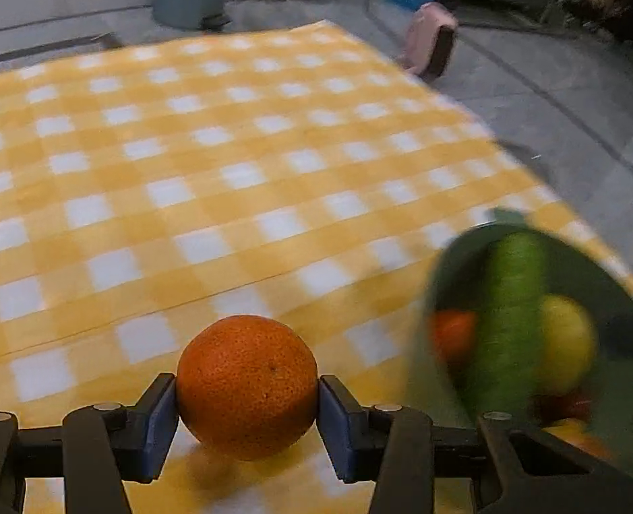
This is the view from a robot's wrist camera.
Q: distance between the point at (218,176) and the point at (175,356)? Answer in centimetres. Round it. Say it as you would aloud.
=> sixteen centimetres
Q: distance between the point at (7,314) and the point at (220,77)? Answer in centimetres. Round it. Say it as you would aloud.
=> thirty-four centimetres
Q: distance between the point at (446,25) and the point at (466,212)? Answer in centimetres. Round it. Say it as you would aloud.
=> one hundred thirty-two centimetres
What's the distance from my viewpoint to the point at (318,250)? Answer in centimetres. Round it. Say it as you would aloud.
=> thirty-six centimetres
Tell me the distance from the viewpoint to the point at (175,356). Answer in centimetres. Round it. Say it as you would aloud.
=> twenty-seven centimetres
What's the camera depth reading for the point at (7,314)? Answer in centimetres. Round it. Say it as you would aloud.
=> twenty-five centimetres
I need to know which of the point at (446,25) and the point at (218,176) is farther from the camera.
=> the point at (446,25)
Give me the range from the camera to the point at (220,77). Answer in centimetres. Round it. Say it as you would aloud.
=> forty-nine centimetres
